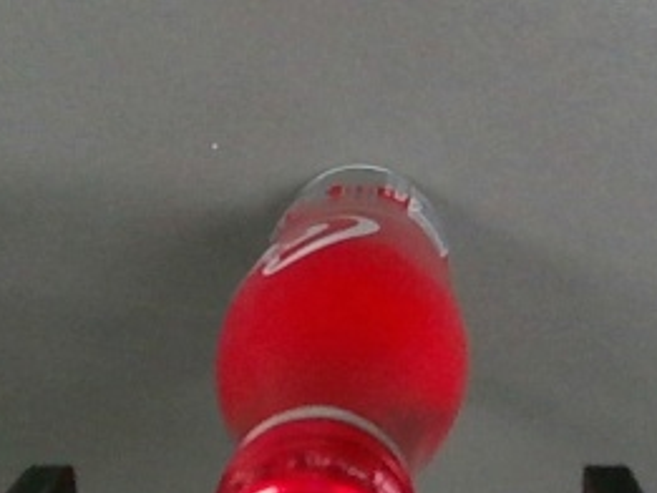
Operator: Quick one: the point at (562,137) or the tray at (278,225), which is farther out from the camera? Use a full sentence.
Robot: I'd need a view that shows the tray, and this one doesn't.
Operator: Locate the bottle with one point.
Robot: (341,340)
